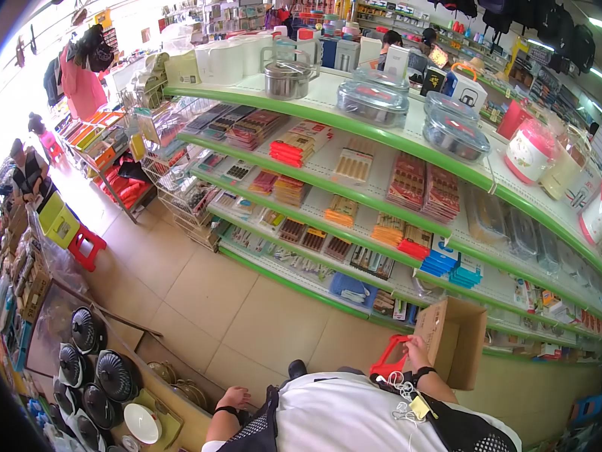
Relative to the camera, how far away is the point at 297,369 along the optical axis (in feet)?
4.404

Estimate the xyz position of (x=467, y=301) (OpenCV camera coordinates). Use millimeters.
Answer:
(971, 458, 1052)

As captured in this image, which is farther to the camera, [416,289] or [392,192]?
[416,289]

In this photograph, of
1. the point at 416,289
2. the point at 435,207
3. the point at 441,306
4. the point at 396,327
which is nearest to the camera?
the point at 435,207

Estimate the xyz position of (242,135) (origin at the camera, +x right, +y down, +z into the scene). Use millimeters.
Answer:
(-214, -322, 773)

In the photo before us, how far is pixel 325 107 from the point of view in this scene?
0.545 metres

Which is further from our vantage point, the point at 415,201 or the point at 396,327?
the point at 396,327

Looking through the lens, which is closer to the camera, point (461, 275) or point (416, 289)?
point (461, 275)

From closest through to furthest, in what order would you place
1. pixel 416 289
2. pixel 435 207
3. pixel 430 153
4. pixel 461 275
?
pixel 430 153, pixel 435 207, pixel 461 275, pixel 416 289

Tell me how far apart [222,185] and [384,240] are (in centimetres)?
79.0

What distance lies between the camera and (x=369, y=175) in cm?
75.4

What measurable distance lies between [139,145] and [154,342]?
1.238m

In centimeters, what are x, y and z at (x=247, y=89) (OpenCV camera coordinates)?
(-18.1, -43.3, 63.5)

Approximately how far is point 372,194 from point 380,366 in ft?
3.914

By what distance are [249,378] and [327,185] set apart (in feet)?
4.530

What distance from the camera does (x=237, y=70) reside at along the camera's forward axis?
0.650m

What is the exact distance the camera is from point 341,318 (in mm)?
1474

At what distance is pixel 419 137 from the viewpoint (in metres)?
0.503

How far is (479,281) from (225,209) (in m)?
1.442

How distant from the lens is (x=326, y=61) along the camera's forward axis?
75.7 centimetres

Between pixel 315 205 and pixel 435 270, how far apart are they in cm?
59.7

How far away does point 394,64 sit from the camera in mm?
637

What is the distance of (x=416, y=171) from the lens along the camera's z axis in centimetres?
71.8
